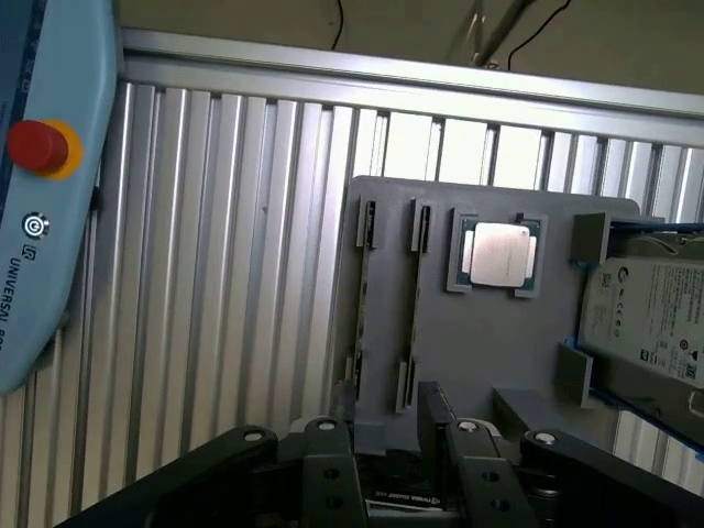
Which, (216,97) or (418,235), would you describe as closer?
(418,235)

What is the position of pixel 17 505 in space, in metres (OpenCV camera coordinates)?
(-0.254, 0.180, 0.327)

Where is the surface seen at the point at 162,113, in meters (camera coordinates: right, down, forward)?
(-0.138, -0.113, 0.314)

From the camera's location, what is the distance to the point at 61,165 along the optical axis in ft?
0.862

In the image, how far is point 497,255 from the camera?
293 millimetres

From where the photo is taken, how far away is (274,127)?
1.035ft

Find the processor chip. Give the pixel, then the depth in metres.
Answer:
(499, 252), 0.293 metres

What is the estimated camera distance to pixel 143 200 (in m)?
0.313

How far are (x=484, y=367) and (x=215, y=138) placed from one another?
257 millimetres

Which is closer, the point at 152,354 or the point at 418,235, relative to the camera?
the point at 418,235

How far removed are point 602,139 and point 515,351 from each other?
167 mm

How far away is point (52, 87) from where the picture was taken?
263 millimetres

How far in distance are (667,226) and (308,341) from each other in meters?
0.236

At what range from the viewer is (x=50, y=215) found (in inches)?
10.66

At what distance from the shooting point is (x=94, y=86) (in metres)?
0.264

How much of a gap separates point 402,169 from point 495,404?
0.183 meters

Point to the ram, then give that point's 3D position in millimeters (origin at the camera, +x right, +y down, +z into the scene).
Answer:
(416, 308), at (44, 27, 296)

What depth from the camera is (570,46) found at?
117.2 centimetres
